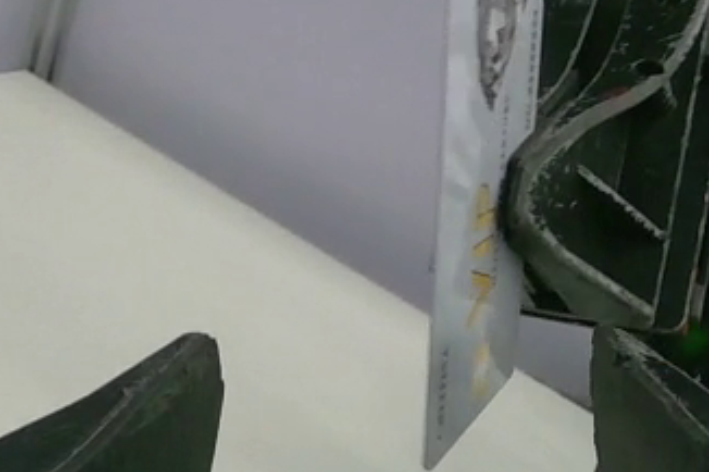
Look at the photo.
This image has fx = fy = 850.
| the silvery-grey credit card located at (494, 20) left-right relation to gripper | right |
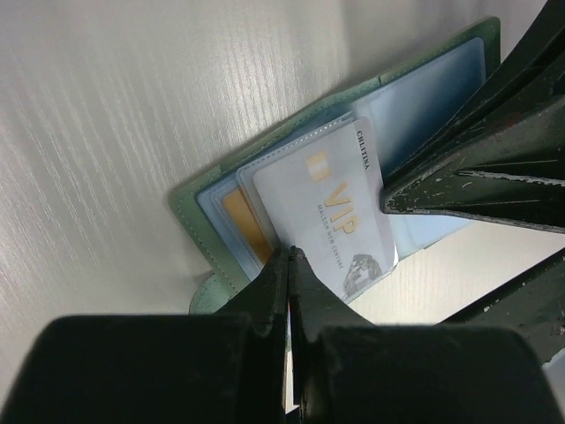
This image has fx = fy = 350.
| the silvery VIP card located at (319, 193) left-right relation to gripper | right |
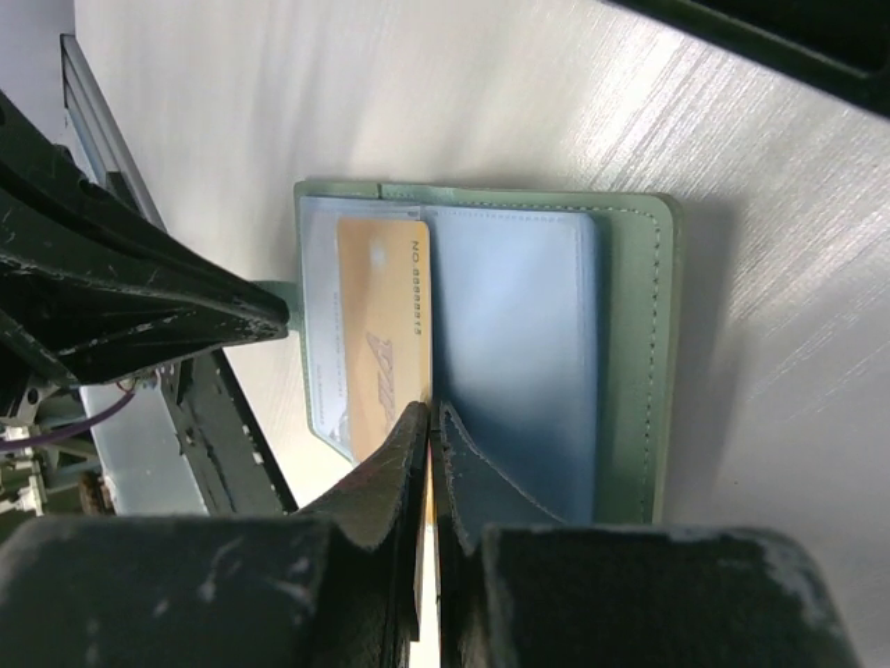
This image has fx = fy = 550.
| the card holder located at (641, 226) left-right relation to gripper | right |
